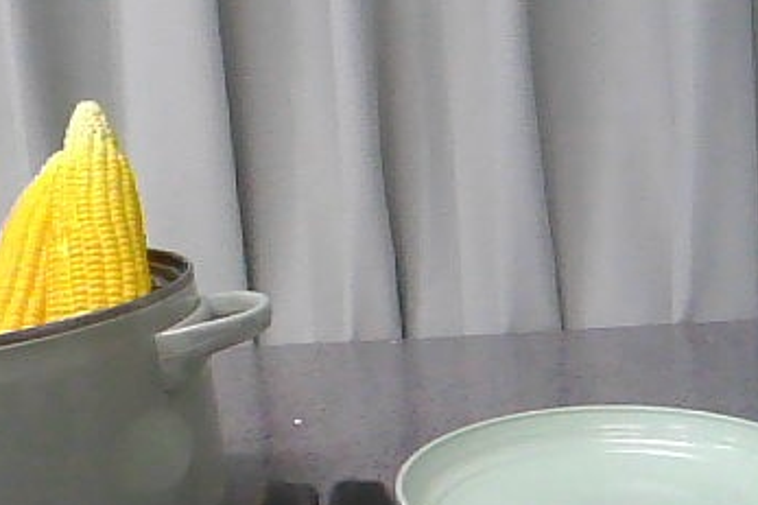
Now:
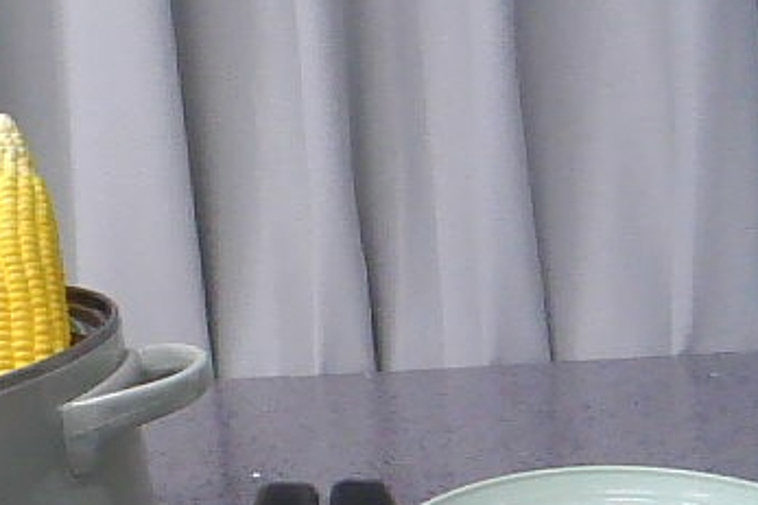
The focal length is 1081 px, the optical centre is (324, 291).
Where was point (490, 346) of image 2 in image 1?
[506, 315]
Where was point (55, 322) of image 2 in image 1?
[140, 274]
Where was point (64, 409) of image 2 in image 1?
[156, 337]
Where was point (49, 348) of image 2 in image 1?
[135, 294]
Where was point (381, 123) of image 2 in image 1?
[407, 112]
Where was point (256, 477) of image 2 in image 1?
[298, 423]
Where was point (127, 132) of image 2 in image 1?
[177, 120]
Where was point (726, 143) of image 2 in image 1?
[721, 130]
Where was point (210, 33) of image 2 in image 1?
[252, 31]
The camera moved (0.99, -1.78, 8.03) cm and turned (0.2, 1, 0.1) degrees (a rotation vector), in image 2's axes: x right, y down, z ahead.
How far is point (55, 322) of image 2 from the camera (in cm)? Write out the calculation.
Match in image 1: (140, 274)
Lens distortion: small
Corrected for the turn = (140, 274) rotated by (-0.2, -1, -0.1) degrees = (121, 278)
Parallax in x = 121 − 55 = 66 px
Pixels from centre = 121 − 324 = -203 px
Depth = (focal length × move right − pixels from centre × move ahead) ÷ parallax = (1081 × 0.99 − (-203) × 8.03) ÷ 66 = (1070.19 − (-1630.09)) ÷ 66 = 2700.28 ÷ 66 = 40.9 cm
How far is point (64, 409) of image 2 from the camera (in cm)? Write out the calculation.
Match in image 1: (156, 337)
Lens distortion: small
Corrected for the turn = (156, 337) rotated by (-0.2, -1, -0.1) degrees = (137, 341)
Parallax in x = 137 − 64 = 73 px
Pixels from centre = 137 − 324 = -187 px
Depth = (focal length × move right − pixels from centre × move ahead) ÷ parallax = (1081 × 0.99 − (-187) × 8.03) ÷ 73 = (1070.19 − (-1501.61)) ÷ 73 = 2571.8 ÷ 73 = 35.2 cm
